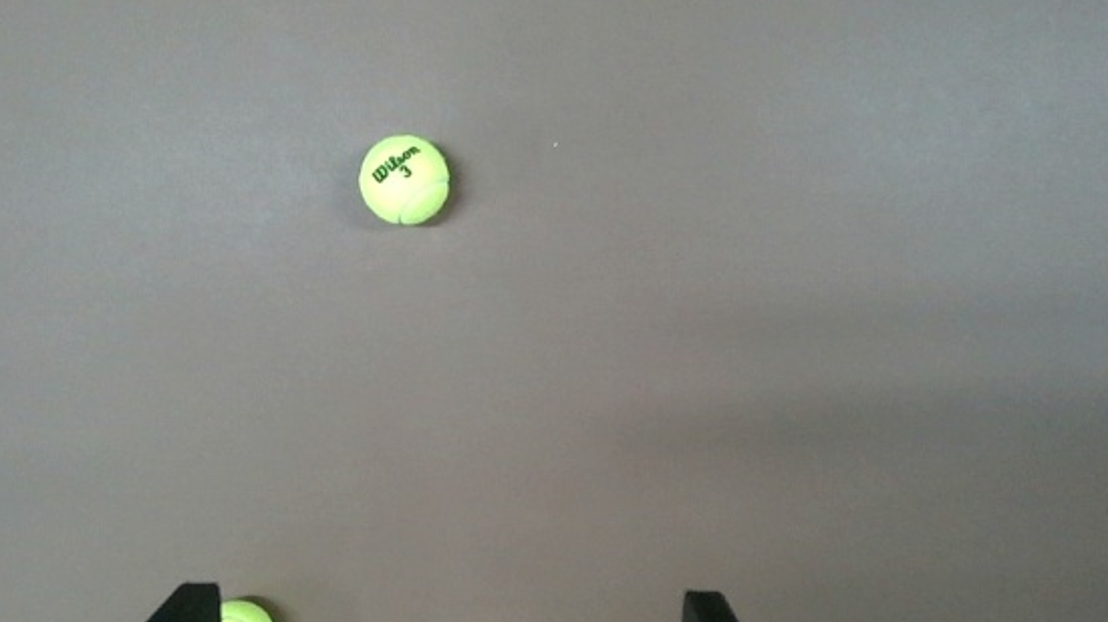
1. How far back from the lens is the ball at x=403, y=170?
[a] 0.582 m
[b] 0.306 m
[a] 0.582 m
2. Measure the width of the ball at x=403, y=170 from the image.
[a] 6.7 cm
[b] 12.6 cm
[a] 6.7 cm
